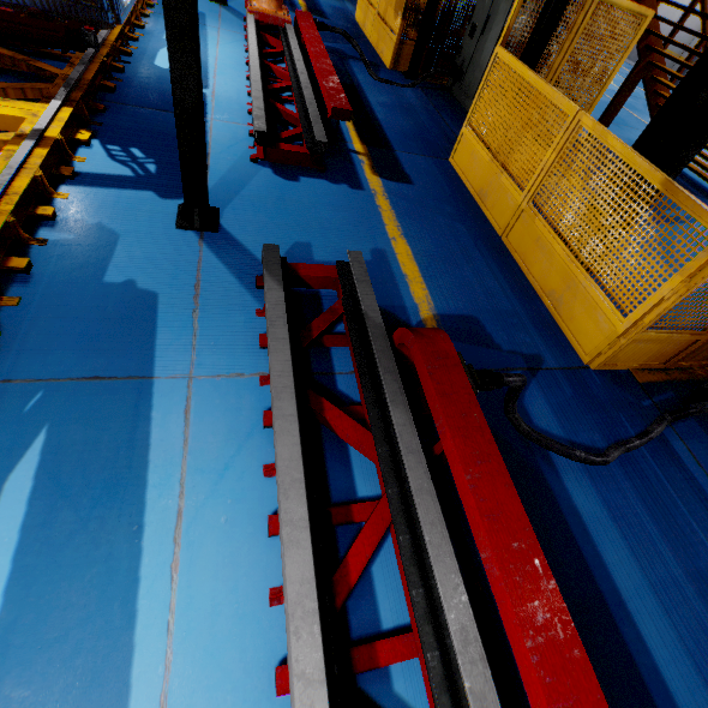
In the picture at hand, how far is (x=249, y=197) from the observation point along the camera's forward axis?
4.05 metres

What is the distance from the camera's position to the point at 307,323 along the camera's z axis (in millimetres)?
3154

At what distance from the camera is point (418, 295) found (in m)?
3.70

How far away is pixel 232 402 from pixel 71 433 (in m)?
0.88

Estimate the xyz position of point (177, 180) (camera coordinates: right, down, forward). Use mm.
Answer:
(-1811, -1784, 3939)

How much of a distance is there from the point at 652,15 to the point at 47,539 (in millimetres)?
8129

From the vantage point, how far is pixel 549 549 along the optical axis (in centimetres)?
245

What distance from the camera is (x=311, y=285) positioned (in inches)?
129

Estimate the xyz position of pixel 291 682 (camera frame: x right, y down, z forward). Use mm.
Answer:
(-246, 1289, 1542)

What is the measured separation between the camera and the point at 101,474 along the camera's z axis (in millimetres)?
2131

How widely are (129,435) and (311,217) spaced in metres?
2.78

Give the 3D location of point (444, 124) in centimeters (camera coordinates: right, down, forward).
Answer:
(167, -422, 692)

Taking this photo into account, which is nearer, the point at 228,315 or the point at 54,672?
the point at 54,672

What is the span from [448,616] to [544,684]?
0.41 meters

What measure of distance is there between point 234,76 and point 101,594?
6916 mm

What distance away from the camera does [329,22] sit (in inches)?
378

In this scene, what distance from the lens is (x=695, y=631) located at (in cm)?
234

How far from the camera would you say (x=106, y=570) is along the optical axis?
6.18 ft

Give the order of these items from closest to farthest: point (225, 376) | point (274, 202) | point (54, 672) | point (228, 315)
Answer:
point (54, 672) → point (225, 376) → point (228, 315) → point (274, 202)

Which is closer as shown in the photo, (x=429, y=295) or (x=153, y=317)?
(x=153, y=317)

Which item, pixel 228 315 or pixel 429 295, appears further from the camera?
pixel 429 295

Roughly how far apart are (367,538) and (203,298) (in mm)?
2150

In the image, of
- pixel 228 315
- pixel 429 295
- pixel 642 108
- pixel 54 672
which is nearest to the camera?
pixel 54 672
